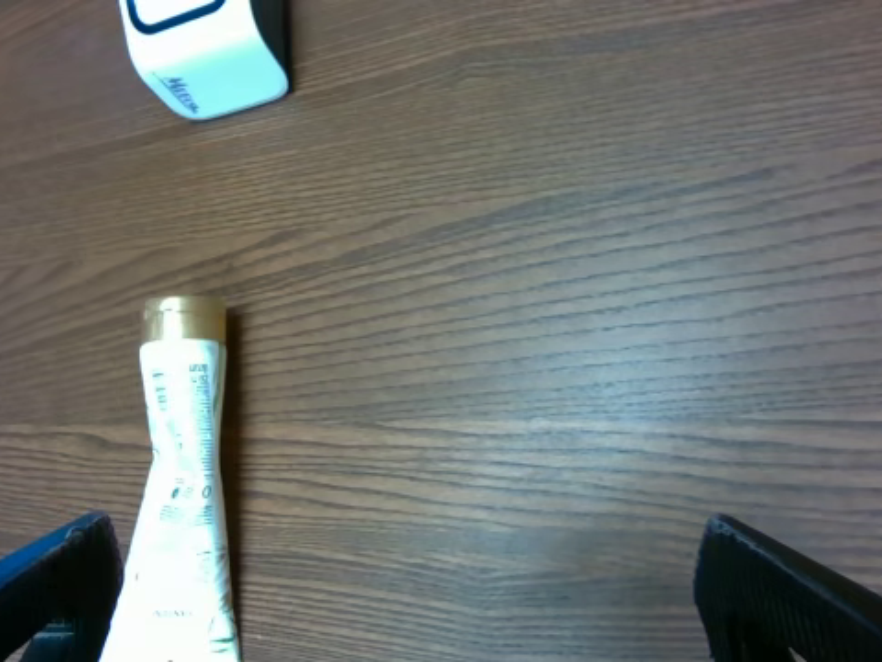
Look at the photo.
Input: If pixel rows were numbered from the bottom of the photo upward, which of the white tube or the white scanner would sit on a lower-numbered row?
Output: the white tube
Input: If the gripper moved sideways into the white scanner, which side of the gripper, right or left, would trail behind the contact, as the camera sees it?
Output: right
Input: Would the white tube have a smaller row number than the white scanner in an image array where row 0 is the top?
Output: no
